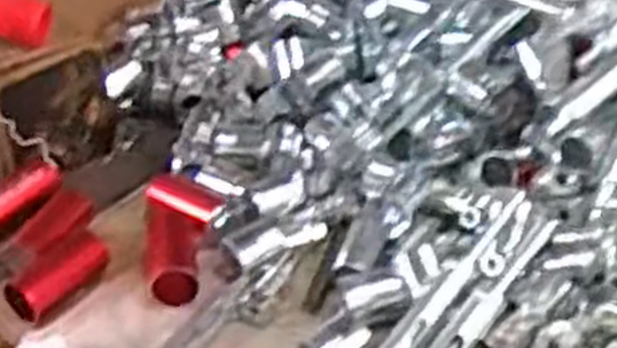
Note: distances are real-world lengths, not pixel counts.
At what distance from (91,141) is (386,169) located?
226 millimetres

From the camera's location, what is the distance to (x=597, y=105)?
1.816 feet

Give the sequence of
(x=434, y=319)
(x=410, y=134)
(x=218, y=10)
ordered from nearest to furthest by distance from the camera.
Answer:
(x=434, y=319), (x=410, y=134), (x=218, y=10)

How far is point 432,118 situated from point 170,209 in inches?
7.39

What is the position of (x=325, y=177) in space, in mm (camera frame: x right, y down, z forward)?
(11, 2, 642)

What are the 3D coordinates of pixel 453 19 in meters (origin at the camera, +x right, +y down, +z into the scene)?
(0.104, -0.112, 0.698)

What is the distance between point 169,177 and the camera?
0.66m

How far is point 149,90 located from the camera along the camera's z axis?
74.2cm

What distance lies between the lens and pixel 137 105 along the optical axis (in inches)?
29.11

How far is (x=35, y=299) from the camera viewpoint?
1.829 feet

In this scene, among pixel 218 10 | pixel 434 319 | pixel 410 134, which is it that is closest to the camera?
pixel 434 319

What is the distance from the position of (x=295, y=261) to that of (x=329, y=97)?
0.15 m

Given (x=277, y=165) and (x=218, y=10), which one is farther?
(x=218, y=10)

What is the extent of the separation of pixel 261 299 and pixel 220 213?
7.7cm

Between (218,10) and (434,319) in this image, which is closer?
(434,319)

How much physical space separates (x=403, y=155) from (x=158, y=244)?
0.564ft

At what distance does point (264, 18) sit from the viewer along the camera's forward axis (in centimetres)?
78.4

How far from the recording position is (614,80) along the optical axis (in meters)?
0.56

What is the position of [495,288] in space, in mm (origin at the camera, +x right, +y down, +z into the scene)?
(98, 60, 516)

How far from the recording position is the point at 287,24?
792 mm

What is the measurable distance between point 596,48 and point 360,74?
200 mm

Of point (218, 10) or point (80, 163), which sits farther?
point (218, 10)

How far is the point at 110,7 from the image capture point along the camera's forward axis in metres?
0.76
